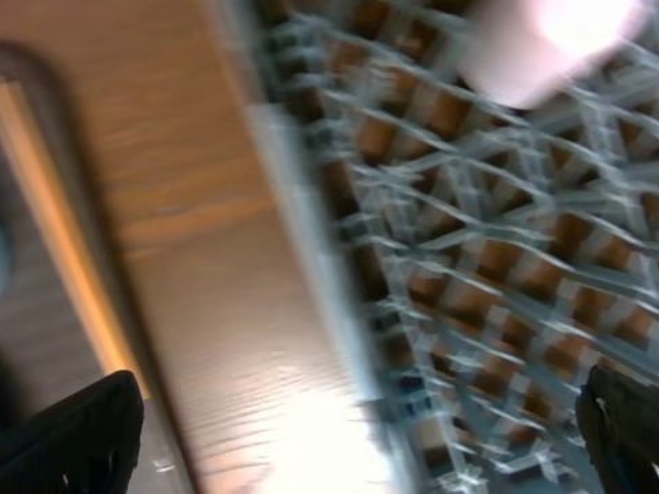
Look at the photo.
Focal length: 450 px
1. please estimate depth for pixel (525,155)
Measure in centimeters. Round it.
About 30 cm
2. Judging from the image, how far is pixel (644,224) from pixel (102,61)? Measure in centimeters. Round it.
About 40 cm
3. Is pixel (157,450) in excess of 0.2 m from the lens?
Yep
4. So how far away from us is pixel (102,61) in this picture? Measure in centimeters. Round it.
About 32 cm
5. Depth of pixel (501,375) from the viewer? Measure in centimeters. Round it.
About 32 cm
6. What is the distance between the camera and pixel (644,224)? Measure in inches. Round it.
About 12 in
